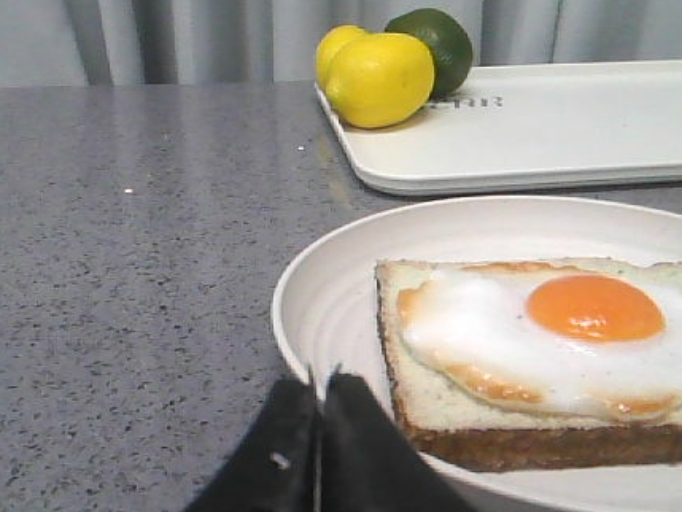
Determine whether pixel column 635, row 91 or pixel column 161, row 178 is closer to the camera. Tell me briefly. Pixel column 161, row 178 is closer.
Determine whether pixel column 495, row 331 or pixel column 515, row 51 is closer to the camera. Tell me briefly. Pixel column 495, row 331 is closer.
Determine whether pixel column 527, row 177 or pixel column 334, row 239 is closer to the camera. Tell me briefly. Pixel column 334, row 239 is closer.
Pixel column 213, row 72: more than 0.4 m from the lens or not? yes
